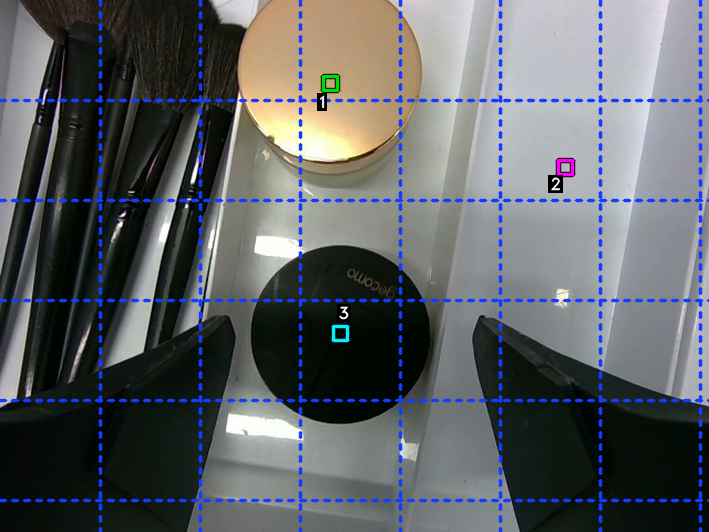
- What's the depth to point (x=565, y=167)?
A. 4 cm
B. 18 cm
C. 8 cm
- B.
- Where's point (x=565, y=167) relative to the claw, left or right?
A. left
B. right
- B.
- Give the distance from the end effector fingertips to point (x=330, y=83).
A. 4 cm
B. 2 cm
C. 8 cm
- C.
